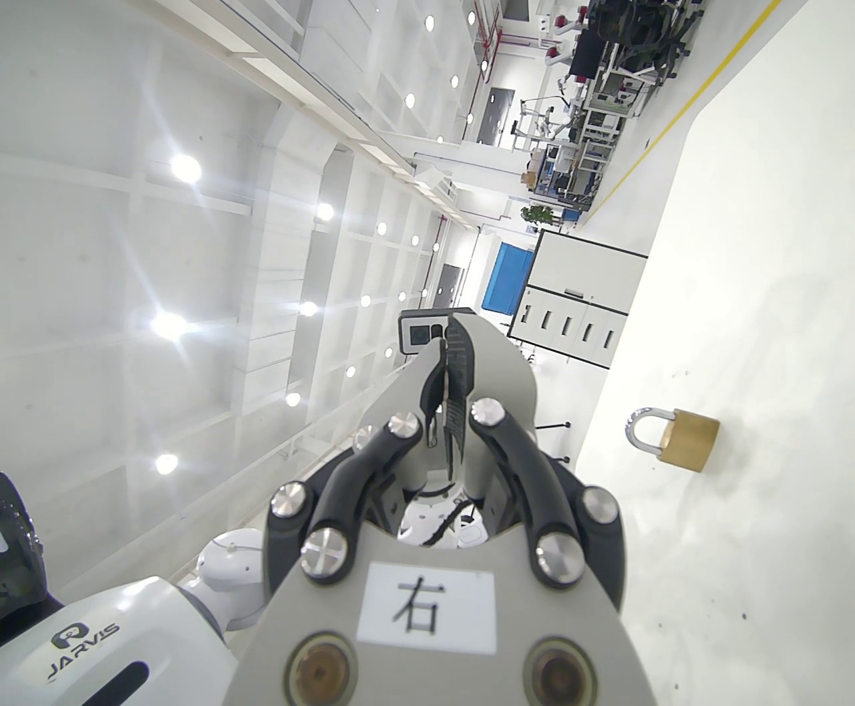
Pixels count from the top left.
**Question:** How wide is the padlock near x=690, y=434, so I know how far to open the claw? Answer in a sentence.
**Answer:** To fit around the padlock near x=690, y=434, the fingers should spread 4.2 cm.

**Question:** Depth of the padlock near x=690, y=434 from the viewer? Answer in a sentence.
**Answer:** The depth of the padlock near x=690, y=434 is 23.5 cm.

